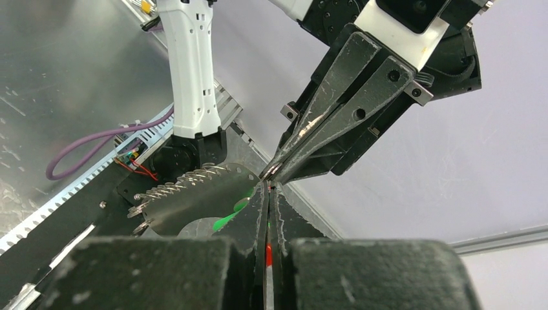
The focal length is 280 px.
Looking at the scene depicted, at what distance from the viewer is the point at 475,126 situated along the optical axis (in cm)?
61.6

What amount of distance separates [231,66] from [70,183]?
0.44m

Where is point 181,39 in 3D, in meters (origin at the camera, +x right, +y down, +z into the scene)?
(-0.123, -0.158, 0.377)

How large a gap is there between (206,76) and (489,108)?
582mm

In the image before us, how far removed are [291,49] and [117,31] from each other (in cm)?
37.4

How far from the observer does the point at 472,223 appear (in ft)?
2.53

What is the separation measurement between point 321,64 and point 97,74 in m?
0.47

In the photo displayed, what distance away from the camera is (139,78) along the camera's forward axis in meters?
0.57

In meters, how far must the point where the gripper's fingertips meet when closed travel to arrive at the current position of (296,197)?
0.67

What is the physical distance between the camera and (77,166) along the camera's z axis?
421mm

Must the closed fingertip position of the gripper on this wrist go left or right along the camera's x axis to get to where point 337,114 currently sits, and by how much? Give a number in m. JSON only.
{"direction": "right", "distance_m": 0.044}

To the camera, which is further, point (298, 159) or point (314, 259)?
point (298, 159)

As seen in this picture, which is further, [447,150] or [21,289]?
[447,150]

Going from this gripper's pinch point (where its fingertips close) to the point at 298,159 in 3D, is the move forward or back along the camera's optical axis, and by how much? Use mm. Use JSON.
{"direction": "forward", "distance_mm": 32}

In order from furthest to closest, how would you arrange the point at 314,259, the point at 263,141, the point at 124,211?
the point at 263,141 > the point at 124,211 > the point at 314,259

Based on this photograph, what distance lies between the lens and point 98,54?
52.9 cm

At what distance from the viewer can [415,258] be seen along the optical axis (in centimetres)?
3.2

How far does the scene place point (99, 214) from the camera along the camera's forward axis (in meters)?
0.42

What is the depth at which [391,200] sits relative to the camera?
2.662 feet

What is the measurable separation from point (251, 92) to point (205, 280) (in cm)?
72.5

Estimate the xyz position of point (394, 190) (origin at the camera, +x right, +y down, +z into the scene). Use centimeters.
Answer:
(34.4, 9.9, 78.7)

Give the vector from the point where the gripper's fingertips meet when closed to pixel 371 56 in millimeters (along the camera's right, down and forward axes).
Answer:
(66, -81, 31)

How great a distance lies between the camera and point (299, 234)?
0.08m

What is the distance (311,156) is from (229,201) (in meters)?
0.06

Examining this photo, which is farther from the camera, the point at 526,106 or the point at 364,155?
the point at 364,155

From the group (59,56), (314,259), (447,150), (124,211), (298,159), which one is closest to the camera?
(314,259)

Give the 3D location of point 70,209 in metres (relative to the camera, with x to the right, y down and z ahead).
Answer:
(-0.288, 0.076, 0.395)
